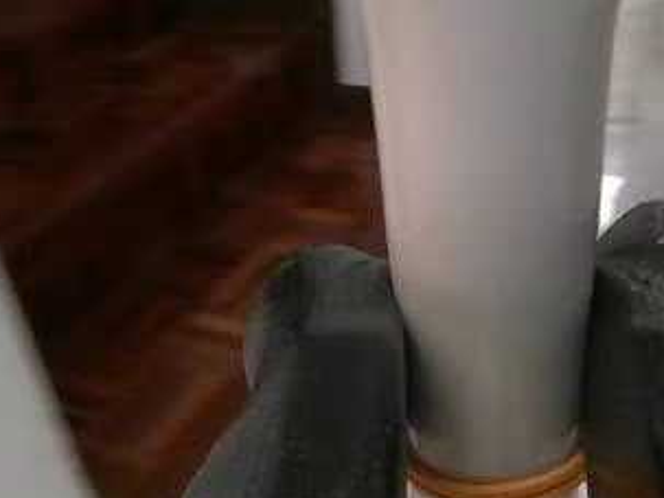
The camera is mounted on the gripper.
Could you work out the distance between the point at <505, 398> and the broom handle at <487, 112>? Roughly is fine.

roughly 31 millimetres

What's the 3D distance the point at <564, 406> to the point at <579, 352>? Roughly is fine.

roughly 6 millimetres

distance from the point at <481, 273> to the point at <424, 27>? Roughly is fine.

roughly 23 millimetres

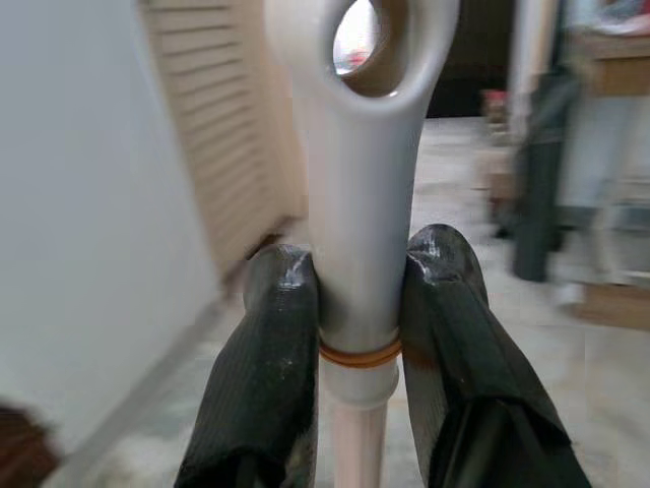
Could you work out the distance between the broom handle at <355, 204> and the point at <160, 448>? Roughly is fine.

roughly 1035 millimetres

What's the 3D distance the point at <388, 105> to the point at <346, 105>? Roughly is fine.

roughly 7 millimetres

distance from the point at <428, 268> to the point at <365, 290>? Roughly is fine.

roughly 14 millimetres

